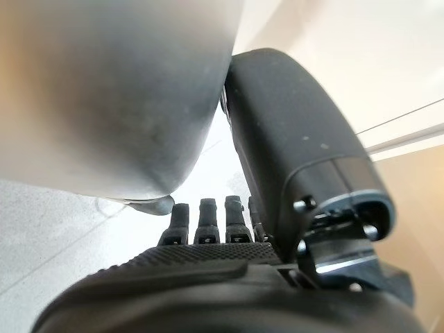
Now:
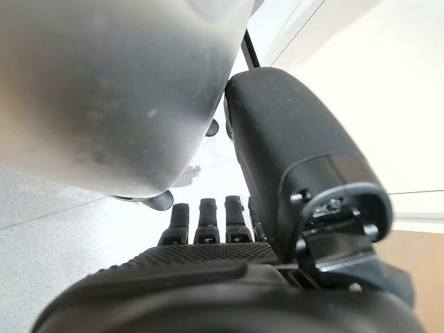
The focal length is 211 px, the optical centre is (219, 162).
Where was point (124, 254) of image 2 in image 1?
hidden
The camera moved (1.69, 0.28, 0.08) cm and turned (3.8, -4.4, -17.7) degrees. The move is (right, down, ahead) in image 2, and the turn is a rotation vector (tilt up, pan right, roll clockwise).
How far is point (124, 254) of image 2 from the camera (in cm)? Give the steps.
Match in image 1: hidden, so can't triangulate
Depth ≈ 62.2 cm
